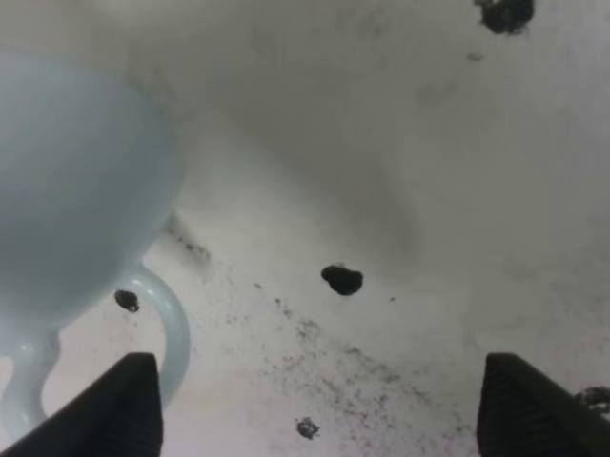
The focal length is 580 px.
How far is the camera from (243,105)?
151mm

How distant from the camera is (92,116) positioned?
0.551ft

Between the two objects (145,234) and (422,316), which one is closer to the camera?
(422,316)

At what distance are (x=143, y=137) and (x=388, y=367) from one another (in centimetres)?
9.7

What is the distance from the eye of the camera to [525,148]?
0.121 metres

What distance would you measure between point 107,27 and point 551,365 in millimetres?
146

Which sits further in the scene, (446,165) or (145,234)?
(145,234)

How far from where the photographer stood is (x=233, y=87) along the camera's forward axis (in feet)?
0.493

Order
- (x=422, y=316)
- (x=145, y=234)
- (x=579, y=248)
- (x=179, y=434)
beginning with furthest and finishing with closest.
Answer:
(x=179, y=434) → (x=145, y=234) → (x=422, y=316) → (x=579, y=248)

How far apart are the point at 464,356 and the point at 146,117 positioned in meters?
0.110

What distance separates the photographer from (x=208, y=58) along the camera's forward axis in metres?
0.150

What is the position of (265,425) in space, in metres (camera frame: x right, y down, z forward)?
(-0.013, 0.069, 0.203)

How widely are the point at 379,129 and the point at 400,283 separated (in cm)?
4.1

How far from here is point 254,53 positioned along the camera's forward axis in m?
0.143

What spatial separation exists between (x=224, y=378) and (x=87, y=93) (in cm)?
10.4

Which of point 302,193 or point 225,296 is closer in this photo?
point 302,193

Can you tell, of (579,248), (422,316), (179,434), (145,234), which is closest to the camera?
(579,248)

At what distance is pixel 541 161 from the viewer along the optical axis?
120 millimetres

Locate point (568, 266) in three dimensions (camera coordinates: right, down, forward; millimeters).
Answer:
(57, 9, 127)

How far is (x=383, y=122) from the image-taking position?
5.27 inches

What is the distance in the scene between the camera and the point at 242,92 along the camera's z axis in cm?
15.0

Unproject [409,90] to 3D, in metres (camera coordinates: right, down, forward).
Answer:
(0.023, -0.030, 0.128)

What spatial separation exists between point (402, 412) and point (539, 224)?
0.239 feet
